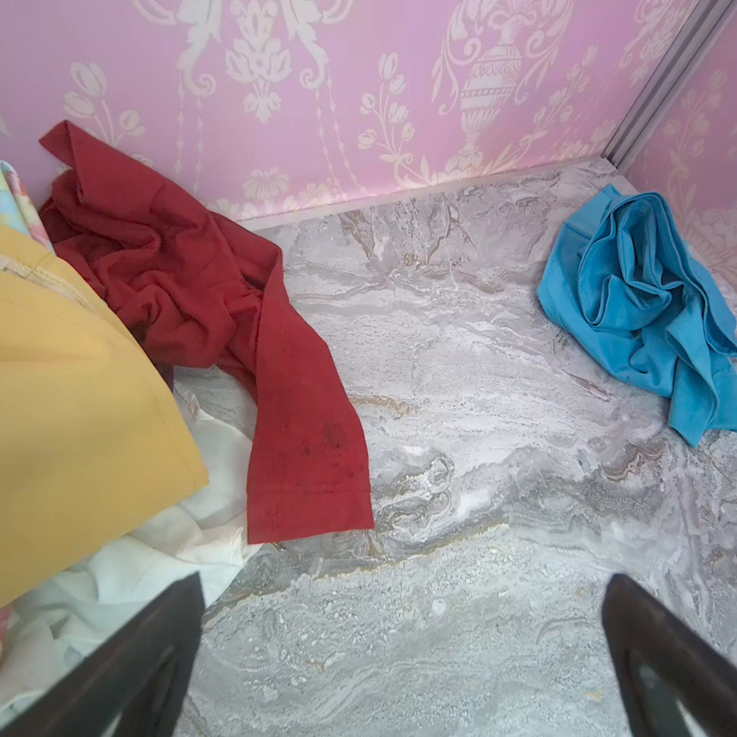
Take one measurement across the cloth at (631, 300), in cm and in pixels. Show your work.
Physical size ≈ 31.5 cm
Edge pixels: (577, 210), (710, 430)
Apparent size = √((710 - 577)² + (430 - 210)²) = 257 px
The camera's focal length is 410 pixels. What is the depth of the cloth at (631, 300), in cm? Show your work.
Distance = focal length · physical size / apparent size = 410 · 31.5 / 257 = 50.3 cm
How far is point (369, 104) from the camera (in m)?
0.445
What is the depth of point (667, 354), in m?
0.440
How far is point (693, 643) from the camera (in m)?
0.071
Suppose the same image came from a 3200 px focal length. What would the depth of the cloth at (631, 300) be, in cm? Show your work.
Distance = focal length · physical size / apparent size = 3200 · 31.5 / 257 = 392.2 cm
